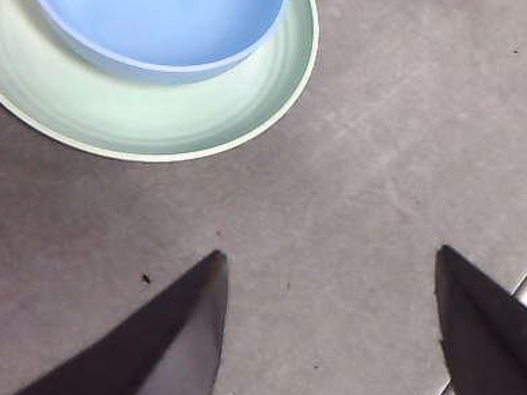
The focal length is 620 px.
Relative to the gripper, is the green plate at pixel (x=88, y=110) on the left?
yep
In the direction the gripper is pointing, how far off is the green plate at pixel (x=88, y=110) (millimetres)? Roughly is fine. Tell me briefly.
206 millimetres ahead.
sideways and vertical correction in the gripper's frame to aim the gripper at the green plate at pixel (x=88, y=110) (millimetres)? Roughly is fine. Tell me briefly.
Move 131 millimetres left and 40 millimetres down.
